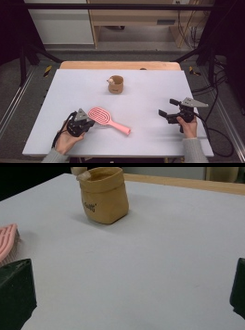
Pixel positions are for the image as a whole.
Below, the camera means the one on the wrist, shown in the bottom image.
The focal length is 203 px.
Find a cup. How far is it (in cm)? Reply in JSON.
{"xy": [105, 194], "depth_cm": 31.2}
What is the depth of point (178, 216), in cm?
32.2
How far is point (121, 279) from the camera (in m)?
0.23
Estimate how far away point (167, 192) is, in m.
0.40
